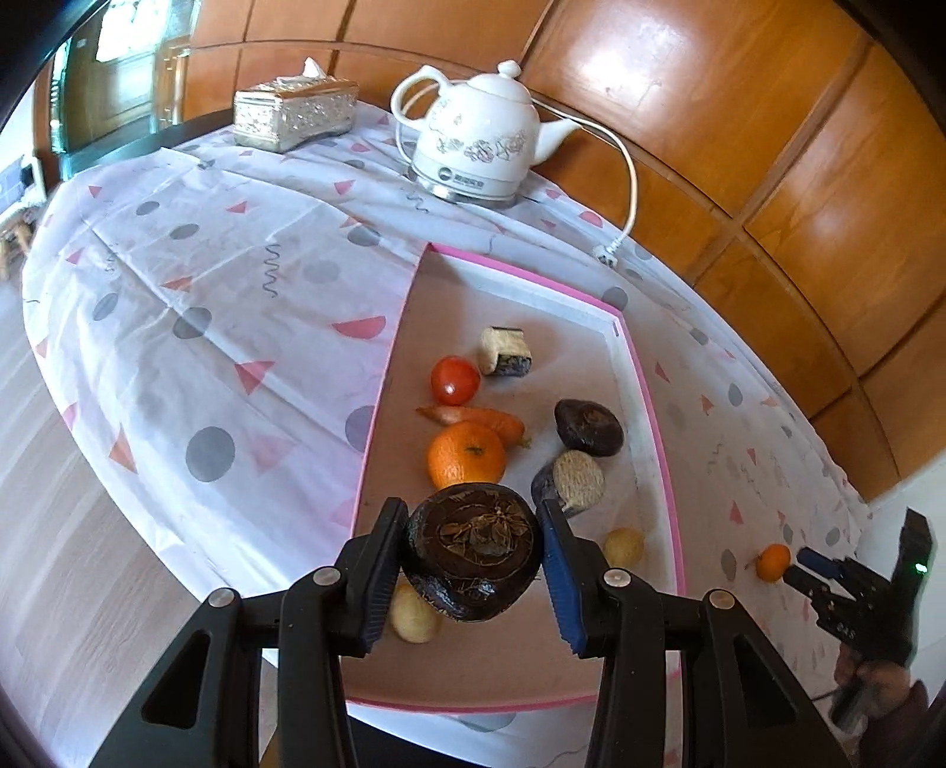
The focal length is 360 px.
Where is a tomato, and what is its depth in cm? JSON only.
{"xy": [454, 380], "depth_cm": 20.9}
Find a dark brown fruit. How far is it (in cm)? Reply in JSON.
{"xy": [471, 553], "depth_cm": 9.5}
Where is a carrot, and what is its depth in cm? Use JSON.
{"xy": [510, 430], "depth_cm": 20.5}
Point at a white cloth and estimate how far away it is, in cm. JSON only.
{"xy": [201, 286], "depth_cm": 20.8}
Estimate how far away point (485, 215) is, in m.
0.38
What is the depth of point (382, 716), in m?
0.13
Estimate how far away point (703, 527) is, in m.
0.25
